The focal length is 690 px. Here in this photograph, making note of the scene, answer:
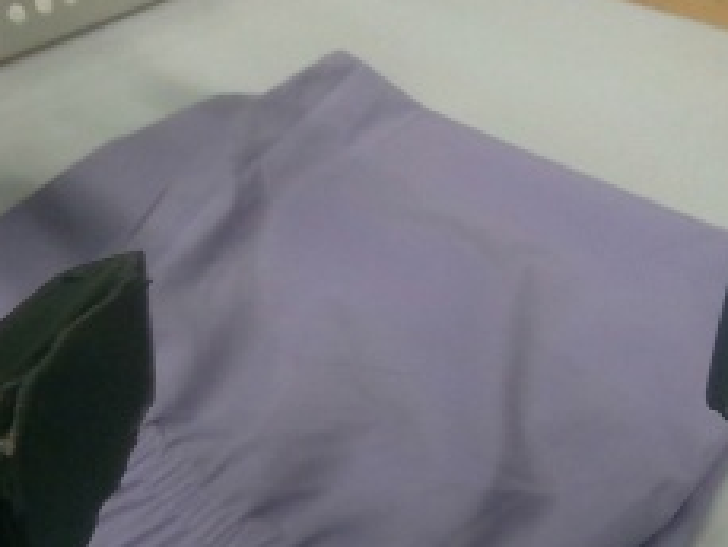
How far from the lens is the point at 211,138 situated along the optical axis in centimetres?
30.4

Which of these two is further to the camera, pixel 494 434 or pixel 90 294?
pixel 494 434

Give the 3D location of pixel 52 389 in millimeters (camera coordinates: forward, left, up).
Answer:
(67, 30, -11)

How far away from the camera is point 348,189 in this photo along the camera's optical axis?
0.28 m

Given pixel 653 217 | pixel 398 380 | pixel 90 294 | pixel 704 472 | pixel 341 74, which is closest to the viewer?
pixel 90 294

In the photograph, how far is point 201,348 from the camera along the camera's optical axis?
22.4 cm

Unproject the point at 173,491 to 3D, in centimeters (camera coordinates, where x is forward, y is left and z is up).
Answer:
(19.0, 5.2, -5.9)

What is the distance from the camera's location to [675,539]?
17.1 centimetres

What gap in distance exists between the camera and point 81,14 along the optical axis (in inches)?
14.78

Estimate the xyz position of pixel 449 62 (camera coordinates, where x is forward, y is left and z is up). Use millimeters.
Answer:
(337, -42, 104)

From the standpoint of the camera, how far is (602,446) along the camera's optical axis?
0.625 feet

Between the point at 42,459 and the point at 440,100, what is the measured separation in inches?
10.90

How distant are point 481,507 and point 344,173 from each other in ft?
0.48

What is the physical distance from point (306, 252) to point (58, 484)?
0.610 feet

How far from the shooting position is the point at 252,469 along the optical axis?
19.3 cm

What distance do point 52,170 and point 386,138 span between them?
5.70 inches

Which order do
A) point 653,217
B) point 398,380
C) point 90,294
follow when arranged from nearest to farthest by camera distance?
point 90,294 < point 398,380 < point 653,217

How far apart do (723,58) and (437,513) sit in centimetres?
26.5

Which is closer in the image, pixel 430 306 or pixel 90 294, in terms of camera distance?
pixel 90 294

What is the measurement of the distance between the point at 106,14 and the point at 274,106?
14.3cm

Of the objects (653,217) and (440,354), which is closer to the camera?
(440,354)

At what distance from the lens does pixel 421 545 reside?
175mm

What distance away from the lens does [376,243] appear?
0.25 metres
